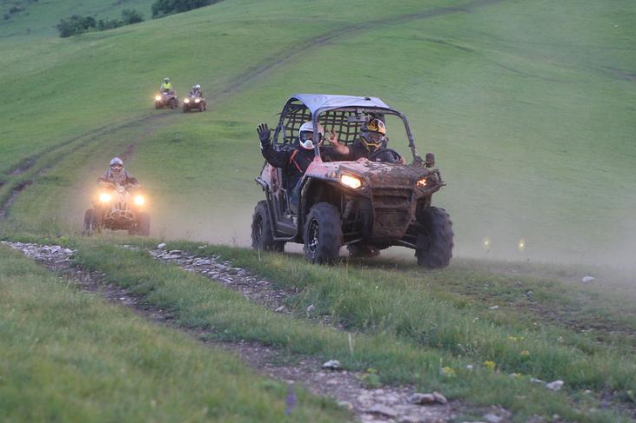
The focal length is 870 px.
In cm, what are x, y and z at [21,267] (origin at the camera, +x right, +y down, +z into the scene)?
(-388, 73, 1142)

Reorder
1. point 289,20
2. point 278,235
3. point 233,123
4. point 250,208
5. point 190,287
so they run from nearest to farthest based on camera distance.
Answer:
point 190,287 → point 278,235 → point 250,208 → point 233,123 → point 289,20

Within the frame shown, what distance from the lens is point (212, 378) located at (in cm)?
597

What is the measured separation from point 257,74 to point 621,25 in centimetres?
3298

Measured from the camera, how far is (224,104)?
46079 millimetres

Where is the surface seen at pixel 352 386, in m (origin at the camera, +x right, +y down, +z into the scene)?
(0.27, 1.34, 6.69)

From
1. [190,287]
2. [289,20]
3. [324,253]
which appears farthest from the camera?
[289,20]

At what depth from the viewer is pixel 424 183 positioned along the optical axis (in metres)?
12.4

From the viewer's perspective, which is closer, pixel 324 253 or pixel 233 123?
pixel 324 253

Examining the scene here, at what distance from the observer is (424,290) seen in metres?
10.3

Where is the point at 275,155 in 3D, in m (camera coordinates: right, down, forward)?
(-0.67, -0.88, 13.78)

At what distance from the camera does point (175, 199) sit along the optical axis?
2803cm

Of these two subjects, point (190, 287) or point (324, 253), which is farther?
point (324, 253)

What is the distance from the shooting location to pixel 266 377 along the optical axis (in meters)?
6.54

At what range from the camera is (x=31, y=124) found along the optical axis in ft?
150

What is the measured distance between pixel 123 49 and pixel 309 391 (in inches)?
2423

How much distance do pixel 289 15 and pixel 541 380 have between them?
2732 inches

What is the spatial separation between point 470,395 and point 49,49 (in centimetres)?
7138

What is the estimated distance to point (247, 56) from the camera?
59332mm

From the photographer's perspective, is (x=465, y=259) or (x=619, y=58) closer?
(x=465, y=259)

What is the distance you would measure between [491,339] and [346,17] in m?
67.1

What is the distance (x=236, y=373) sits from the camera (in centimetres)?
634

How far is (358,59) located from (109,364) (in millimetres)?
51859
